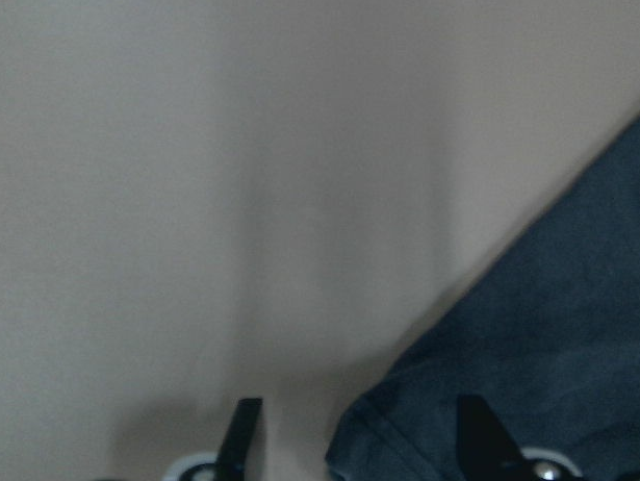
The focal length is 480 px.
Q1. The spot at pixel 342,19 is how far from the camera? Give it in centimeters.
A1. 19.3 cm from the camera.

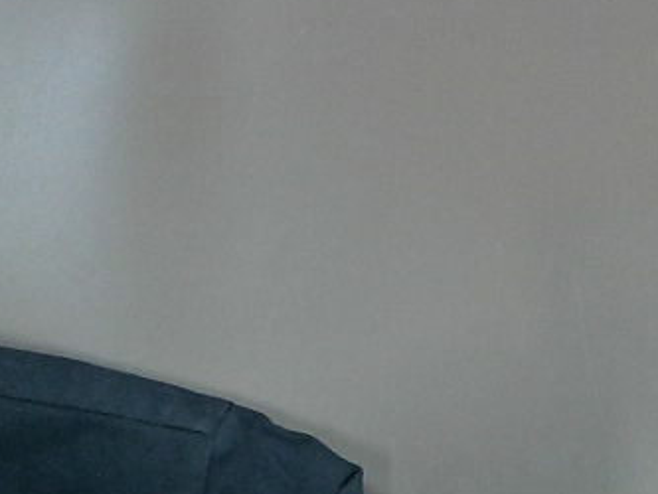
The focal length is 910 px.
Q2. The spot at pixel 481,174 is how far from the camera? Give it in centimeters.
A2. 33.5 cm from the camera.

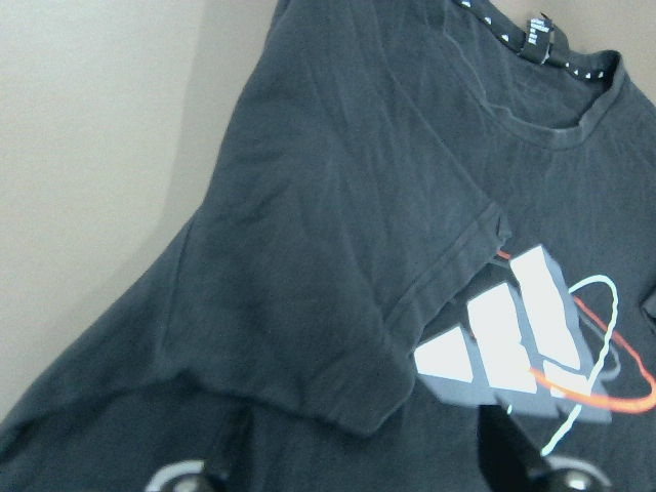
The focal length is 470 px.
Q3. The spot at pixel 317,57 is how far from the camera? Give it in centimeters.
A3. 28.0 cm from the camera.

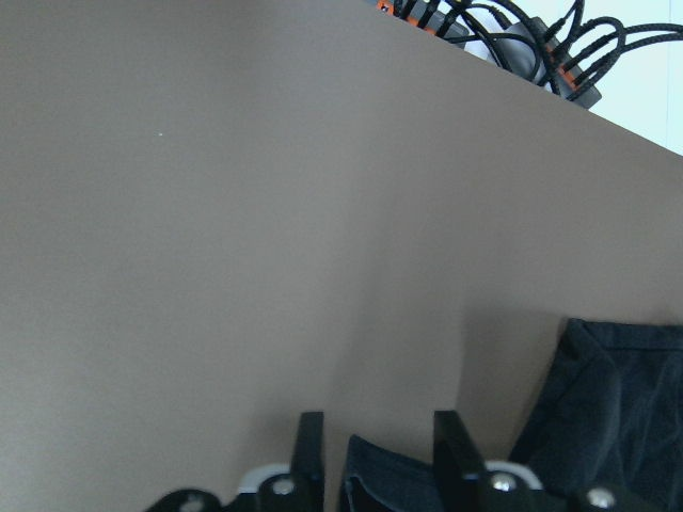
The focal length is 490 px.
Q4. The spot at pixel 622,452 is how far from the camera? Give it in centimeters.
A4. 27.4 cm from the camera.

